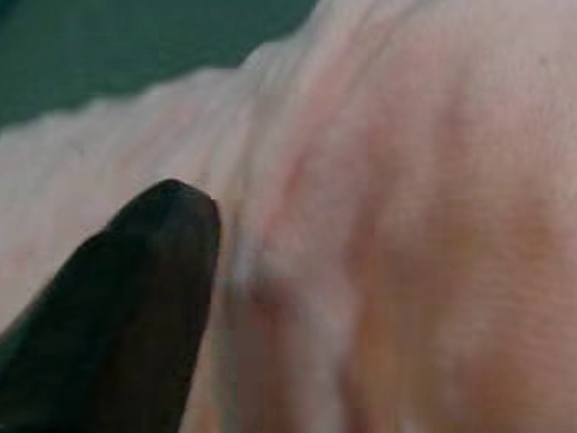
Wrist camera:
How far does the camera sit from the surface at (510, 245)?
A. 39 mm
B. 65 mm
B. 65 mm
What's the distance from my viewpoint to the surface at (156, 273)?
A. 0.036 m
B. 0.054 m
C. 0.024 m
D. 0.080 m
D. 0.080 m
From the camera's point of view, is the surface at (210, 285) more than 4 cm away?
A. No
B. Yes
B. Yes
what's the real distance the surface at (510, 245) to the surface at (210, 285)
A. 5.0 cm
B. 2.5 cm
A. 5.0 cm
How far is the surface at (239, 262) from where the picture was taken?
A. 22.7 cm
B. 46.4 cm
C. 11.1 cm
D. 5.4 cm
C. 11.1 cm
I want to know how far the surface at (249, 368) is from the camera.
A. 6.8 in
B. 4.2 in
B. 4.2 in
